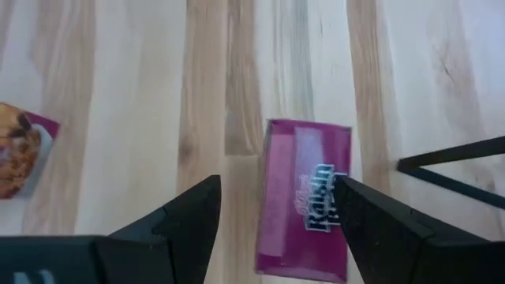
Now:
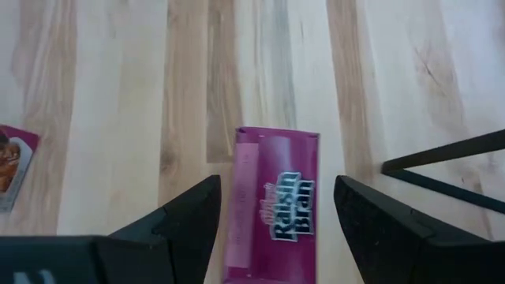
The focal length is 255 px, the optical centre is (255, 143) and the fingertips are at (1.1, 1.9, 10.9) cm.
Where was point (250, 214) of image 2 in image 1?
[284, 205]
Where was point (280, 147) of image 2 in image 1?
[313, 140]
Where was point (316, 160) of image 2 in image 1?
[349, 153]
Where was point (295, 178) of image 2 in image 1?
[329, 170]
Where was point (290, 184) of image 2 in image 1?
[324, 176]
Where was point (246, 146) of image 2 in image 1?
[279, 137]
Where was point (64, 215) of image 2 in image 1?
[84, 204]
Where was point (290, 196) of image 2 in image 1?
[324, 187]
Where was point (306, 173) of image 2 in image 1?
[338, 166]
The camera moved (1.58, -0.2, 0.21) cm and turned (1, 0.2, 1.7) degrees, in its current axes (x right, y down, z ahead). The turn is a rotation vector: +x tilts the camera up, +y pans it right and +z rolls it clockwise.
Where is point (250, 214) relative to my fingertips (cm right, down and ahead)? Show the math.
In image 1: (284, 205)
Lens distortion: small
With the camera's turn undone = (284, 205) rotated by (-1, -0.2, -1.7) degrees = (285, 209)
Shift in x = 285 - 250 = 35 px
Pixels from centre = 285 - 255 = 30 px
Depth = (focal length * move right - pixels from centre * move ahead) / shift = (255 * 1.58 - 30 * 0.21) / 35 = (402.9 - 6.3) / 35 = 396.6 / 35 = 11.3 cm
Right of the camera = (x - centre x) * depth / focal length = (250 - 255) * 11.3 / 255 = -0.2 cm
Down from the camera = (y - centre y) * depth / focal length = (214 - 143) * 11.3 / 255 = 3.1 cm
Offset = (right, down, depth) - fingertips = (-0.2, 3.1, 11.3) - (1.1, 1.9, 10.9) = (-1.3, 1.2, 0.4) cm
If I closed now, would that point be between the fingertips? maybe
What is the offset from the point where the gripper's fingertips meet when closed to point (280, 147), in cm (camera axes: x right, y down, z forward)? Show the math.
In image 1: (313, 140)
Lens distortion: small
With the camera's turn undone = (313, 140) rotated by (-1, -0.2, -1.7) degrees = (312, 143)
Shift in x = 312 - 280 = 32 px
Pixels from centre = 312 - 255 = 57 px
Depth = (focal length * move right - pixels from centre * move ahead) / shift = (255 * 1.58 - 57 * 0.21) / 32 = (402.9 - 11.97) / 32 = 390.93 / 32 = 12.2 cm
Right of the camera = (x - centre x) * depth / focal length = (280 - 255) * 12.2 / 255 = 1.2 cm
Down from the camera = (y - centre y) * depth / focal length = (147 - 143) * 12.2 / 255 = 0.2 cm
Offset = (right, down, depth) - fingertips = (1.2, 0.2, 12.2) - (1.1, 1.9, 10.9) = (0.1, -1.7, 1.3) cm
If I closed now, would that point be between the fingertips? no
